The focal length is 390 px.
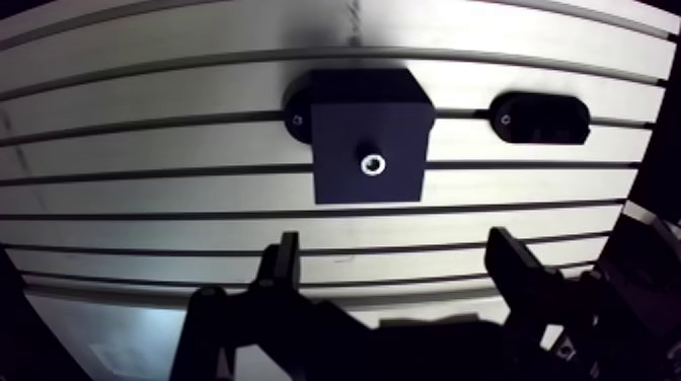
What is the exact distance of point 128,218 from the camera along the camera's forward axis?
36.7 cm

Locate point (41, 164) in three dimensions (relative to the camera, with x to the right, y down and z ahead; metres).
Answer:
(-0.294, -0.031, 0.322)

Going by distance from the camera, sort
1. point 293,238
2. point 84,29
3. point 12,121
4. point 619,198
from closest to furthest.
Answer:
point 293,238 → point 84,29 → point 12,121 → point 619,198

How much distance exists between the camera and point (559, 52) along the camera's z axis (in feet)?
0.877

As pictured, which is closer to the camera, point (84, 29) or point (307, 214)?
point (84, 29)

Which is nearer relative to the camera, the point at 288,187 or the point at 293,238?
the point at 293,238

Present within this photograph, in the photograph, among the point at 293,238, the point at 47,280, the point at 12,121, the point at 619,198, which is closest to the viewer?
the point at 293,238

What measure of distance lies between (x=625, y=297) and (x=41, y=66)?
3.080 metres

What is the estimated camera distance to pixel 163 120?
0.310m

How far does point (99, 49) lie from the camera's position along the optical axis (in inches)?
10.29

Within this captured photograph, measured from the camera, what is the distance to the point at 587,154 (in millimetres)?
325

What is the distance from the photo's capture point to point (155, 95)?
28.9 centimetres

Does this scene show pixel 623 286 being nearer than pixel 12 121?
No

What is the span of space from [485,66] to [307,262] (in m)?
0.257

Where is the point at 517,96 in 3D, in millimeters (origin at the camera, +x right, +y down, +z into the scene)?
(159, -81, 288)

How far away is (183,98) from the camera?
293 millimetres

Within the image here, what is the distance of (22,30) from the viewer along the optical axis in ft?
0.793

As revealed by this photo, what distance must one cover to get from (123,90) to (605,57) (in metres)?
0.421

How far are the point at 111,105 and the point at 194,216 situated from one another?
0.443ft

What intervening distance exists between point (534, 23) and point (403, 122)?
0.151 meters

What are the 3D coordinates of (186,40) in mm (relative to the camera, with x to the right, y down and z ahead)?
(-105, -117, 264)

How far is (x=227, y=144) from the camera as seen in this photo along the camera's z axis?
318mm

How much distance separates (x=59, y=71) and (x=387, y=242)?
35.2cm
